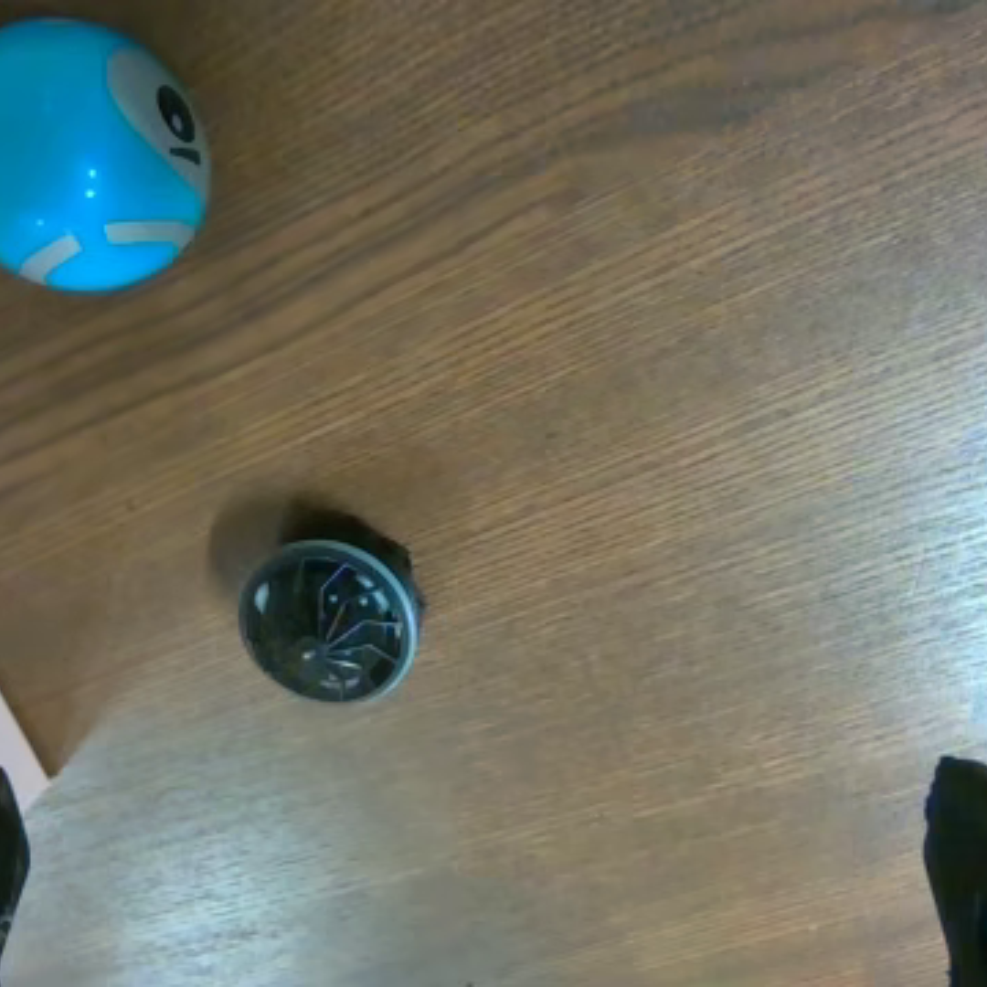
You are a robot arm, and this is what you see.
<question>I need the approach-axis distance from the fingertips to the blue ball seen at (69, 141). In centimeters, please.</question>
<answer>12.8 cm or so.</answer>
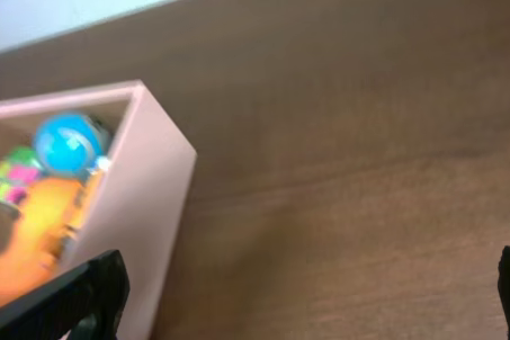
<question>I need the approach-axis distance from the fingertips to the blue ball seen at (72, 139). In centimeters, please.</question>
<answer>19.9 cm or so.</answer>
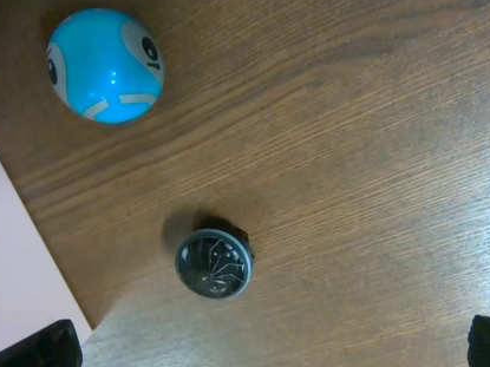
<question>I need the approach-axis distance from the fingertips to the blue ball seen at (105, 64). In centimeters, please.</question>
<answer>12.9 cm or so.</answer>
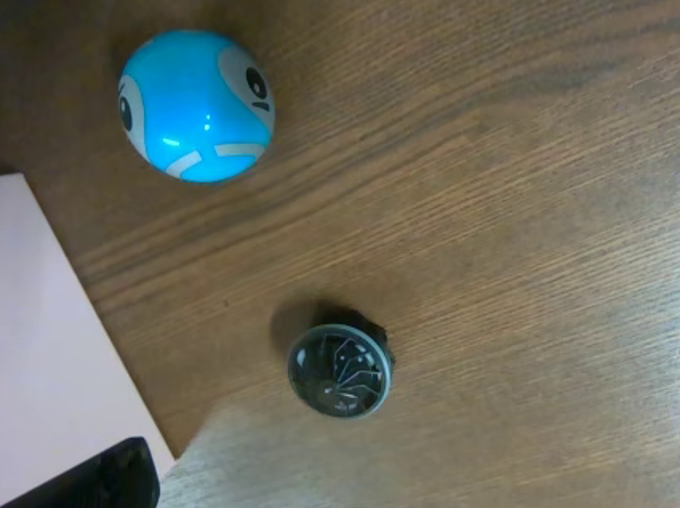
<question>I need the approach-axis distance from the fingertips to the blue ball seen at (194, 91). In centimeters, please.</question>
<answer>13.1 cm or so.</answer>
